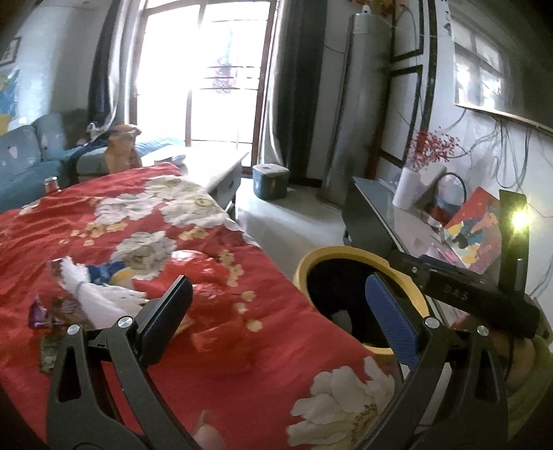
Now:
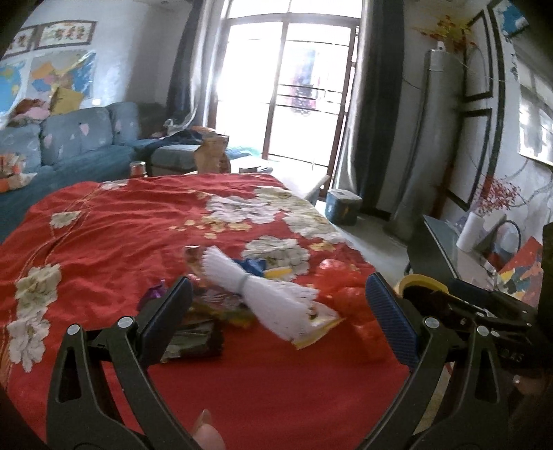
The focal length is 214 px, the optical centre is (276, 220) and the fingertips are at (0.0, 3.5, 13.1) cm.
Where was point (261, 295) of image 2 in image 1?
[87, 303]
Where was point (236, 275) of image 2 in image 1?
[73, 283]
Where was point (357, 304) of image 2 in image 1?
[195, 306]
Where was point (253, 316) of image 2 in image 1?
[92, 324]
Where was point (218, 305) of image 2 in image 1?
[72, 315]
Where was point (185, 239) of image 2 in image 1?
[67, 251]
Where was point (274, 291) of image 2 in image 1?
[95, 299]
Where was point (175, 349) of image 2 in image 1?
[50, 360]
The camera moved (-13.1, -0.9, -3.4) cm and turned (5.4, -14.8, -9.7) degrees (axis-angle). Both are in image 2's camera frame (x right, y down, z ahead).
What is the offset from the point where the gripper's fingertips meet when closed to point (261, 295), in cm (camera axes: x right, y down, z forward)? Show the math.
Same point in image 1: (87, 303)
Lens distortion: too large to triangulate
Depth ≈ 19.3 cm
Right of the camera ≈ -1.4 cm
Down from the camera ≈ 7.1 cm
From the fingertips = (right, down, depth) - fingertips = (-1.4, 7.1, 19.3) - (0.0, 3.5, 13.1) = (-1.4, 3.6, 6.2) cm
Is that point where the fingertips would close? no
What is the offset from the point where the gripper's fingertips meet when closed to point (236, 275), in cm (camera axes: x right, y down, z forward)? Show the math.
Same point in image 1: (73, 283)
Lens distortion: too large to triangulate
Depth ≈ 21.0 cm
Right of the camera ≈ -4.1 cm
Down from the camera ≈ 5.6 cm
From the fingertips = (right, down, depth) - fingertips = (-4.1, 5.6, 21.0) - (0.0, 3.5, 13.1) = (-4.1, 2.1, 7.9) cm
Is that point where the fingertips would close? no
